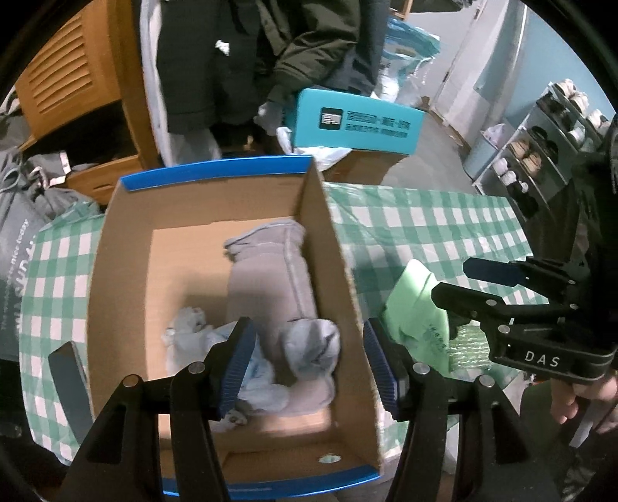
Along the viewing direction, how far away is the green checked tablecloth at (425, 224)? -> 385 mm
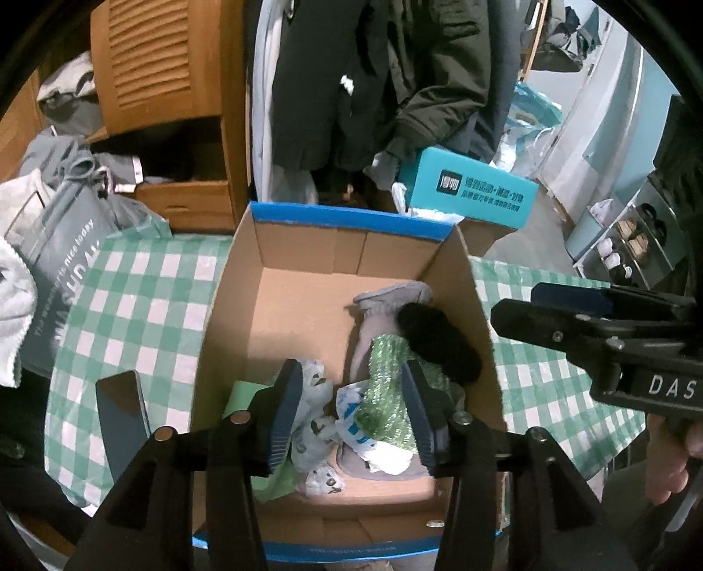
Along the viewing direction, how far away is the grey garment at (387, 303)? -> 274 mm
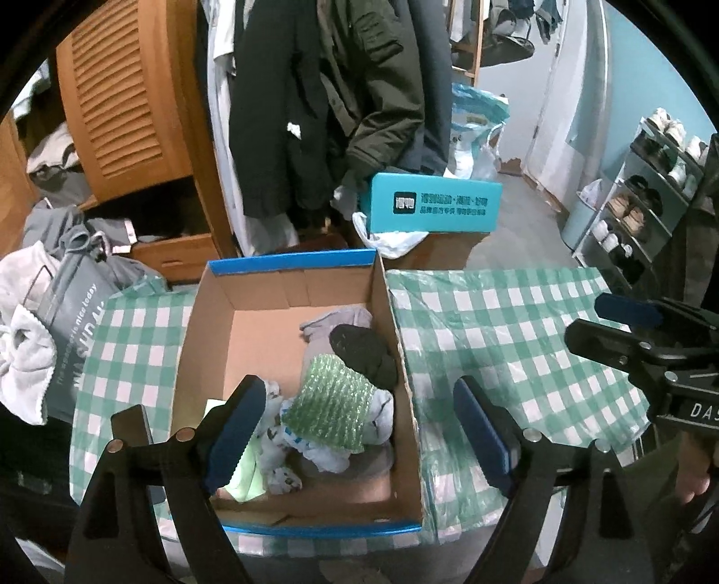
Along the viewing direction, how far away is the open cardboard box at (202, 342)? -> 295 mm
